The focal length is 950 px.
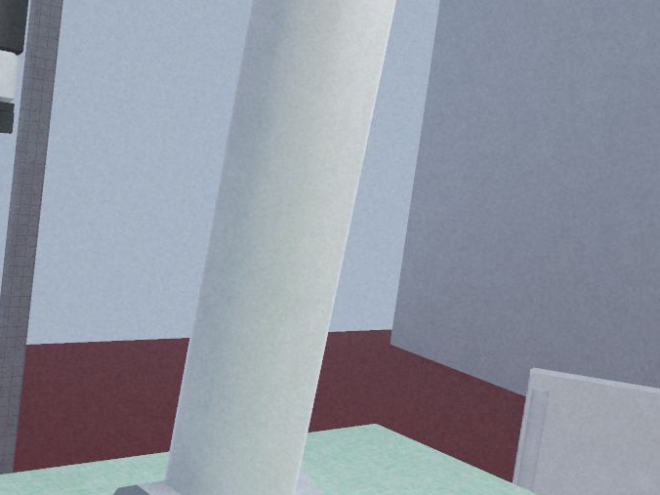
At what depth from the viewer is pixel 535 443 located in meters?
1.57

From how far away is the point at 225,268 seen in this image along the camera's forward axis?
395 millimetres

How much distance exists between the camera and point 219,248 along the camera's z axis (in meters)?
0.40

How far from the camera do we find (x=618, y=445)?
156.7cm

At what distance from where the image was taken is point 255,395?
0.40 meters

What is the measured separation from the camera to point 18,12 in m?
0.69

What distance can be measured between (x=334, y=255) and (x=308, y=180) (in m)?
0.04

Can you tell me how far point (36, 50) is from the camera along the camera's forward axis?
2794 mm

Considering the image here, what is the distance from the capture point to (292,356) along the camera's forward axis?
40.0 centimetres

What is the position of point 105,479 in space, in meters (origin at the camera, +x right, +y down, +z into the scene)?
(-0.194, 0.201, 0.824)

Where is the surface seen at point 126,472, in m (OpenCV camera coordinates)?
(-0.181, 0.200, 0.849)

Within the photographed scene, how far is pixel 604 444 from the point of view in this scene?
1.57m

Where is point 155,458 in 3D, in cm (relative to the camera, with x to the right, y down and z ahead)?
(-16.3, 19.8, 89.3)
